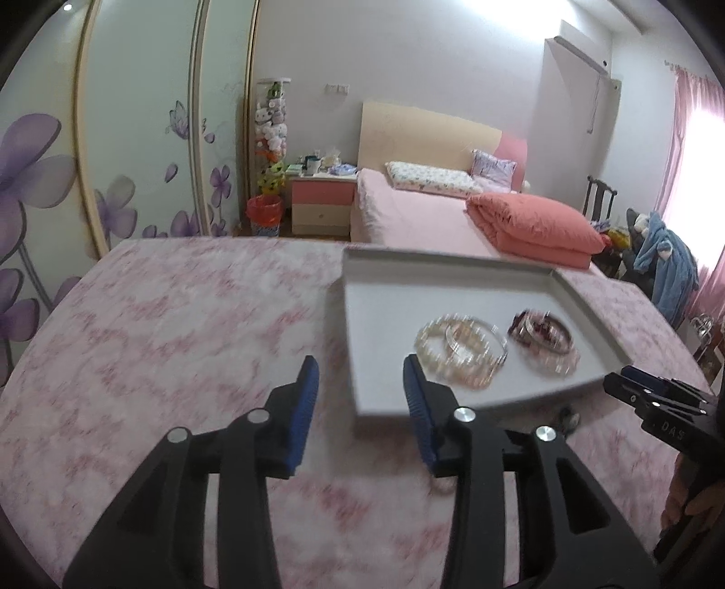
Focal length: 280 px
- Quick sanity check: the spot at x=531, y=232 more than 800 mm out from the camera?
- Yes.
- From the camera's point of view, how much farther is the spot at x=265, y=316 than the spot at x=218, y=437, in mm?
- 191 mm.
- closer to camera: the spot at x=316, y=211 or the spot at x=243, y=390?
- The spot at x=243, y=390.
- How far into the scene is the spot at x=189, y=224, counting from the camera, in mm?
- 1215 mm.
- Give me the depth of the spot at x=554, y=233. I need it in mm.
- 1071 mm.
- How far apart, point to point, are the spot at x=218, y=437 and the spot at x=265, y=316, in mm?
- 199 mm.
